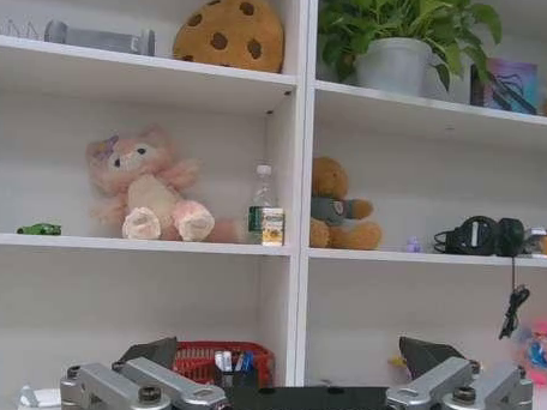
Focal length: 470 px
- Report the depth value at the surface at 494,168.
(A) 298 centimetres (B) 139 centimetres (C) 436 centimetres (D) 203 centimetres
- B
- Distance of the surface at 263,58 from the lens?
(A) 65 centimetres (B) 40 centimetres (C) 105 centimetres (D) 25 centimetres
- C
- distance from camera to the surface at 545,341?
(A) 427 centimetres (B) 234 centimetres (C) 780 centimetres (D) 128 centimetres
- D
- How far away from the viewer does the surface at 493,94 sit?
(A) 932 centimetres (B) 238 centimetres (C) 471 centimetres (D) 120 centimetres
- D
- The surface at 38,315 further away than the surface at 426,173?
(A) No (B) Yes
- A
- From the viewpoint of this shot, is the surface at 130,174 under 60 centimetres away?
(A) Yes (B) No
- B
- How far is the surface at 493,94 to the surface at 263,58?
(A) 211 centimetres (B) 112 centimetres (C) 32 centimetres (D) 60 centimetres
- D
